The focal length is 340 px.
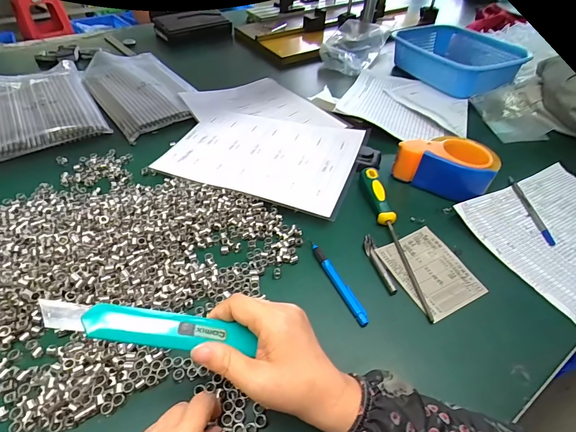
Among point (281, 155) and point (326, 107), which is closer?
point (281, 155)

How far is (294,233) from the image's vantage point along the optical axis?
461mm

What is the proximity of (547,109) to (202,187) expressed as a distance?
70.8 cm

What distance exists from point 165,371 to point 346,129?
0.469 m

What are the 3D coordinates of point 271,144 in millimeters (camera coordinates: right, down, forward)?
(-28, -122, 585)

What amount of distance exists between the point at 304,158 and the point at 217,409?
378 millimetres

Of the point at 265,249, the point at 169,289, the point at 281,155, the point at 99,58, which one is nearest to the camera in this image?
the point at 169,289

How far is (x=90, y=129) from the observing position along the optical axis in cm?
62.0

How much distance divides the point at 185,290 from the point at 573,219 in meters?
0.554

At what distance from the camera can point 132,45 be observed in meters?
0.945

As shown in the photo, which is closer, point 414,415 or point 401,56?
point 414,415

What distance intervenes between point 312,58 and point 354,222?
0.618 metres

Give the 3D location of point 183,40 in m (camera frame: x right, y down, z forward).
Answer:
(-0.315, -0.530, 1.033)

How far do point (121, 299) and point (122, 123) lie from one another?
1.292ft

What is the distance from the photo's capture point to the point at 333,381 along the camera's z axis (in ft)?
0.812

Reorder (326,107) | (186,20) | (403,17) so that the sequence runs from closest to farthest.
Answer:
(326,107), (186,20), (403,17)

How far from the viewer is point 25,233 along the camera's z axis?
17.51 inches

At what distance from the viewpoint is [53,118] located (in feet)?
2.077

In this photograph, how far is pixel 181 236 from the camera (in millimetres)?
444

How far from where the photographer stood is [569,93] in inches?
24.88

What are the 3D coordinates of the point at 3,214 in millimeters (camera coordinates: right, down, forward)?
(-390, -3, 469)

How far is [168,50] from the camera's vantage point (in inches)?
40.34
